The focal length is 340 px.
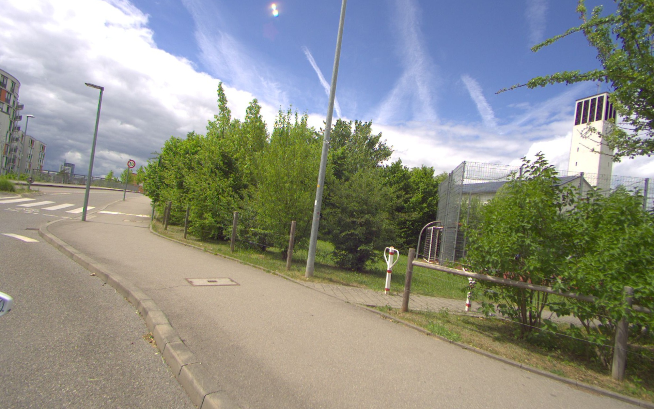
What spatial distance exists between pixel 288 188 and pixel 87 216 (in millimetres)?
12768

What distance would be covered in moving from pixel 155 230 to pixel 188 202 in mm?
2317

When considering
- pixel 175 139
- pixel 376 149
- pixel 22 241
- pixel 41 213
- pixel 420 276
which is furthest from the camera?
pixel 376 149

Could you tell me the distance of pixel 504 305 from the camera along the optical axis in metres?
7.64

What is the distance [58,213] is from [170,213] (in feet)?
19.6

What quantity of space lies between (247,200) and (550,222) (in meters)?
8.15

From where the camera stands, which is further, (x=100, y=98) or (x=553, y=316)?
(x=100, y=98)

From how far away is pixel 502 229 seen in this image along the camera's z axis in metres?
4.65

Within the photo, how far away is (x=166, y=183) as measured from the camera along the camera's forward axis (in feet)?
46.3

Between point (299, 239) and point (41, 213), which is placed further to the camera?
point (41, 213)

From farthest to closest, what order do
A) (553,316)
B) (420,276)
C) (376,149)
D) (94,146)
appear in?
(376,149), (94,146), (420,276), (553,316)

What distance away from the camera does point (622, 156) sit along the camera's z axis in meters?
5.64

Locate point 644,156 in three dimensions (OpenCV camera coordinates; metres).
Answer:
(5.05, -0.88, 5.36)

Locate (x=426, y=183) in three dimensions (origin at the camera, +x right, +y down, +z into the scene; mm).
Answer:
(6635, -1941, 22814)

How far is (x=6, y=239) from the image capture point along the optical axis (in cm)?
793

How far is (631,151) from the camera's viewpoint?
19.2 ft

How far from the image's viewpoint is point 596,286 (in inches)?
153

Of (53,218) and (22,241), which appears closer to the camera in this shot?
(22,241)

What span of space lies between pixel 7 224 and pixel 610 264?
14.8m

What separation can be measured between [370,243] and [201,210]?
5.59 metres

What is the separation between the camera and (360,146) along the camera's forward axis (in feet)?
95.8

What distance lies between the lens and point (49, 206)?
57.1ft

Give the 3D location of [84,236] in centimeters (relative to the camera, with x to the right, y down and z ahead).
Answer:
(-663, 59, 914)
